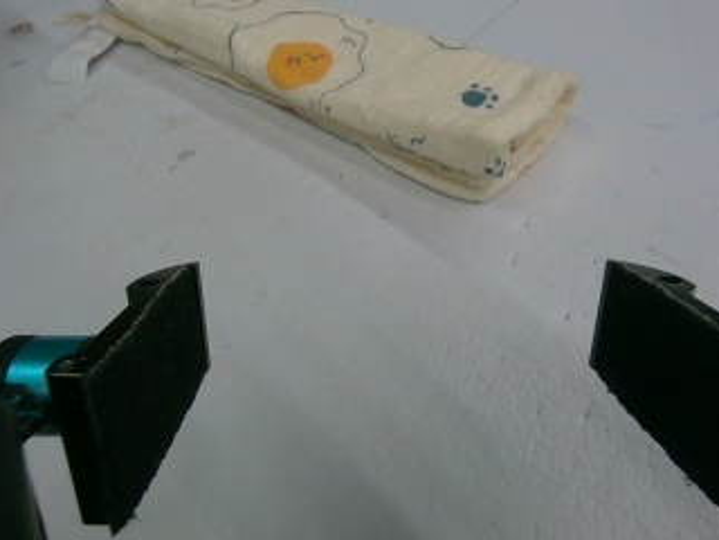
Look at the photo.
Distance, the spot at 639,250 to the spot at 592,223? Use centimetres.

About 1.9 cm.

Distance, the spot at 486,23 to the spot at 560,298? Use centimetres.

About 18.8 cm.

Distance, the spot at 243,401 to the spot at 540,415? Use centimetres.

About 9.2 cm.

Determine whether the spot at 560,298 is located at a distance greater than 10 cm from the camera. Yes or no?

yes

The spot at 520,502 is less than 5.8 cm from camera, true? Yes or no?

no

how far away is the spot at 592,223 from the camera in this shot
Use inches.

It's 7.3 in away.

